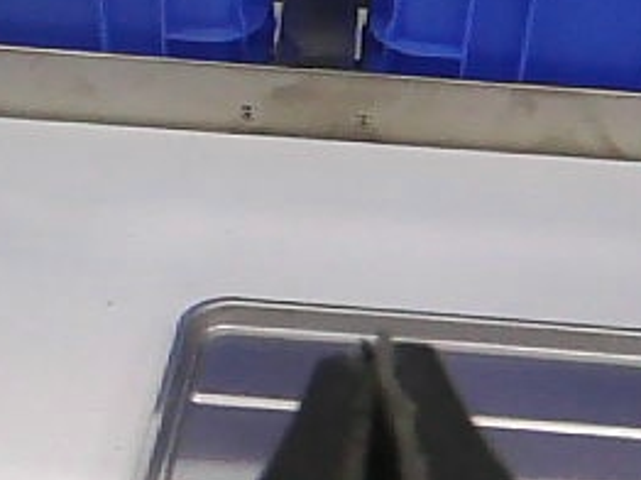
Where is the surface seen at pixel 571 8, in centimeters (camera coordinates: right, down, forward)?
(11.9, -10.9, 56.0)

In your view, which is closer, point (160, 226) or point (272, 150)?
point (160, 226)

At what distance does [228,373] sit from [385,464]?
33.8cm

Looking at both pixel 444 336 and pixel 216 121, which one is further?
pixel 216 121

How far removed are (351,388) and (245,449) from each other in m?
0.297

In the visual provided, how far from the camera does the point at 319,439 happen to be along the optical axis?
3.77 inches

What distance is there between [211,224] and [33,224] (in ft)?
0.242

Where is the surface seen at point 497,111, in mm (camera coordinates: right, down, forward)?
(87, -63, 584)

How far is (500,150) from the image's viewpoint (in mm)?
595

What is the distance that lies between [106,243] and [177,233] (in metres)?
0.030

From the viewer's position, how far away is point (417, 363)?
0.113 metres

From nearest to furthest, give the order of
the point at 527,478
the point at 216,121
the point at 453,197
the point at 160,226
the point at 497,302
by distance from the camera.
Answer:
the point at 527,478, the point at 497,302, the point at 160,226, the point at 453,197, the point at 216,121

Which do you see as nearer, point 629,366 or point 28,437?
point 28,437

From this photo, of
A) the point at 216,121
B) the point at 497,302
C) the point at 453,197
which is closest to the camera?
the point at 497,302

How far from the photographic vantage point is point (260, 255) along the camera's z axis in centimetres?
49.9

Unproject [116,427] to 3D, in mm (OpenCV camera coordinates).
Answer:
(-67, 60, 406)

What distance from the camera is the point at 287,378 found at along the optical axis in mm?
427

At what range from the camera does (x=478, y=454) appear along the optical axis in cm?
9.4

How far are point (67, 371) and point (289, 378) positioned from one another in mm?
77

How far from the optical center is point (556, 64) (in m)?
0.581

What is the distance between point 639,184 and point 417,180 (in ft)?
0.349

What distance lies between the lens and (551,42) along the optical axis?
0.573 meters

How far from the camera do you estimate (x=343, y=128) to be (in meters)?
0.594
